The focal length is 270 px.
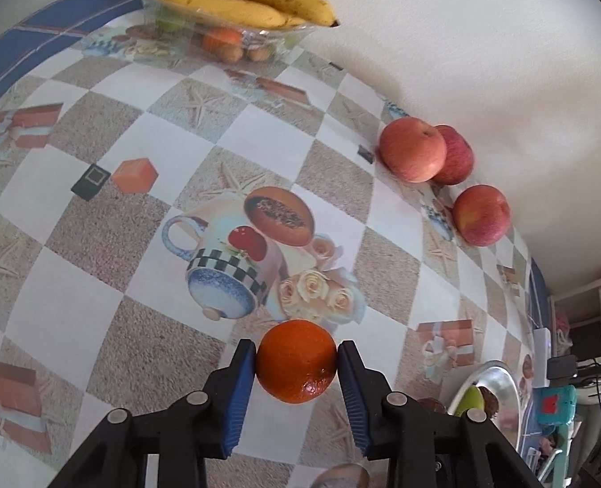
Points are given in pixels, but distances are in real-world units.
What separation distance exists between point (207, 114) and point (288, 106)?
8.2 cm

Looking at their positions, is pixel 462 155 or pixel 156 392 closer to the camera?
pixel 156 392

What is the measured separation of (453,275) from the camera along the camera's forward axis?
0.827 feet

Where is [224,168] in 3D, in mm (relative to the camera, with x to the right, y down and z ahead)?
(-52, -53, 181)

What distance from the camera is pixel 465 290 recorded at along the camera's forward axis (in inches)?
9.97

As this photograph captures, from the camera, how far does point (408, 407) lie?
0.07m

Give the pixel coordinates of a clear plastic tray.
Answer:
(217, 38)

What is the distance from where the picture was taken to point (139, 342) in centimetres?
12.1

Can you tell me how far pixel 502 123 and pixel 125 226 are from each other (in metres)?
0.47

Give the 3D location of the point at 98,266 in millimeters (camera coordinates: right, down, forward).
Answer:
(-114, 9, 124)

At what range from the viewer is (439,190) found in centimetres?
31.7

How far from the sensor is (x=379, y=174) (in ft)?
0.84

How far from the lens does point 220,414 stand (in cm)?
6.8

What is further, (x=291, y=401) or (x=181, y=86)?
(x=181, y=86)

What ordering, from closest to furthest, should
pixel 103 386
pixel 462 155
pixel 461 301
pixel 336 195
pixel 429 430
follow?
1. pixel 429 430
2. pixel 103 386
3. pixel 336 195
4. pixel 461 301
5. pixel 462 155

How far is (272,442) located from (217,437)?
94mm

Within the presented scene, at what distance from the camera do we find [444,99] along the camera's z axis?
318 mm

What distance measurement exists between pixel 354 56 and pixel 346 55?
0.01 meters
